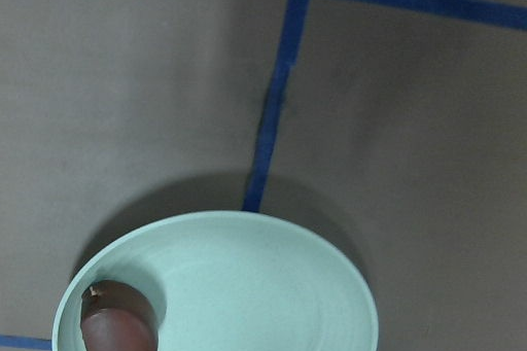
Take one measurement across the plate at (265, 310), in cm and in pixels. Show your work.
Actual size: about 19.7 cm
Edge pixels: (53, 336), (377, 336)
Size in pixels = 377 - 53 = 324 px
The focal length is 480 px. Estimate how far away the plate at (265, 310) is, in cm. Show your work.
Depth = focal length * actual size / size in pixels = 480 * 19.7 / 324 = 29.2 cm
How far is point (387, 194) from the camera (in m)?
0.28
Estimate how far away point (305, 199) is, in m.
0.27
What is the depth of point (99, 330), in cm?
26.1
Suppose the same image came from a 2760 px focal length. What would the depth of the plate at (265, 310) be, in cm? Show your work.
Depth = focal length * actual size / size in pixels = 2760 * 19.7 / 324 = 167.8 cm
